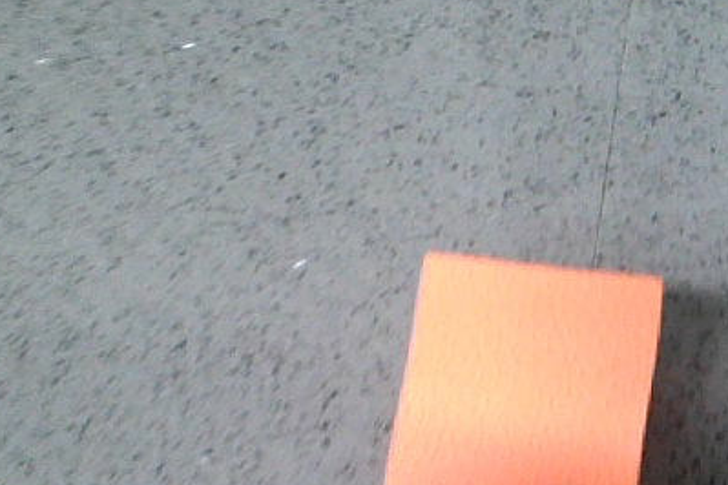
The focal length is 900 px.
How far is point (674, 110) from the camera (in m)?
0.30
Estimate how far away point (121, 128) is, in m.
0.32
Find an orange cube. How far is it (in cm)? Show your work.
Pixel: (530, 360)
Endpoints: (404, 378), (647, 411)
Apparent span = √((647 - 404)² + (411 - 378)²) = 245 px
Physical span ≈ 5.8 cm
Distance = focal length · physical span / apparent span = 900 · 5.8 / 245 = 21.3 cm
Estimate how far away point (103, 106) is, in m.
0.32
